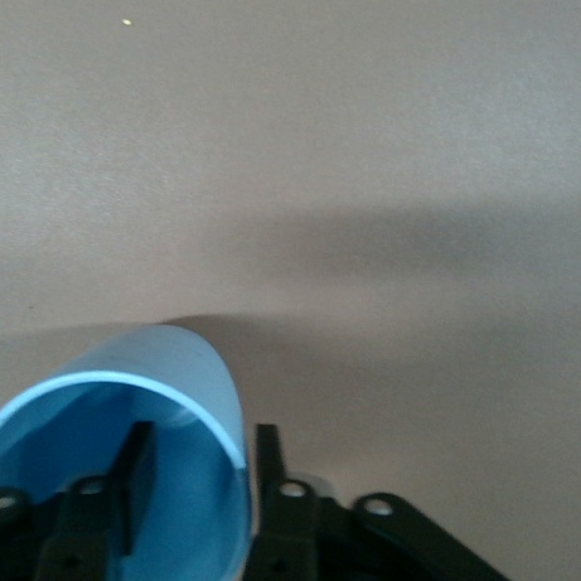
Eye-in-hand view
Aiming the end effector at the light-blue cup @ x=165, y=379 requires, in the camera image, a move up.
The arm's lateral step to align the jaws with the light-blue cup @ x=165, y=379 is 9 mm to the left.
